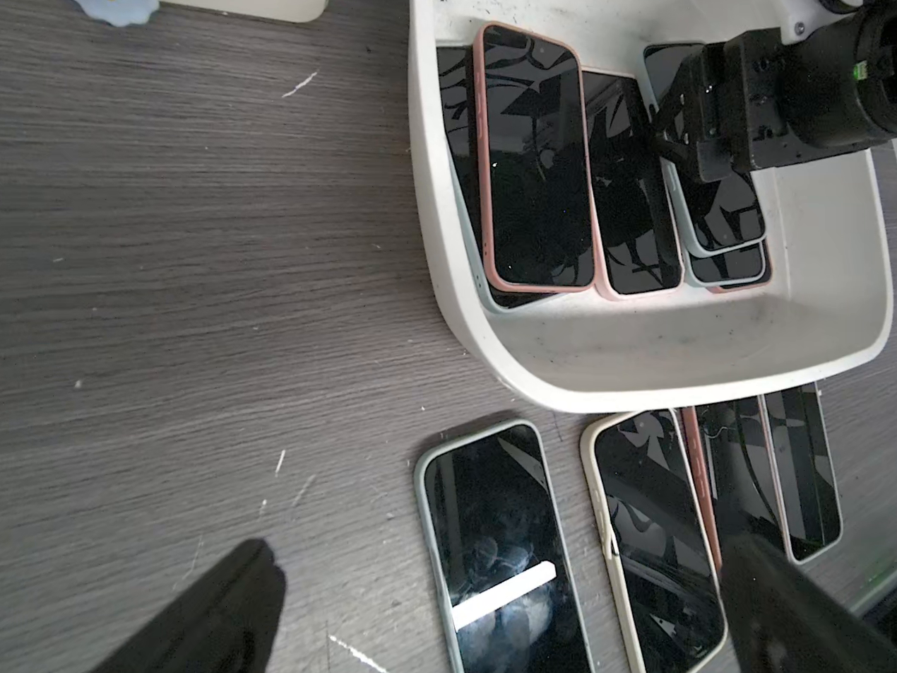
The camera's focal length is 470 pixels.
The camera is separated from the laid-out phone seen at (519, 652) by 24.3 cm.
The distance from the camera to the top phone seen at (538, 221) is 27.4 cm.
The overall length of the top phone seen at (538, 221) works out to 14.9 cm.
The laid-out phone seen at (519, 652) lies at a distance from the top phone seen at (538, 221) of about 21.4 cm.
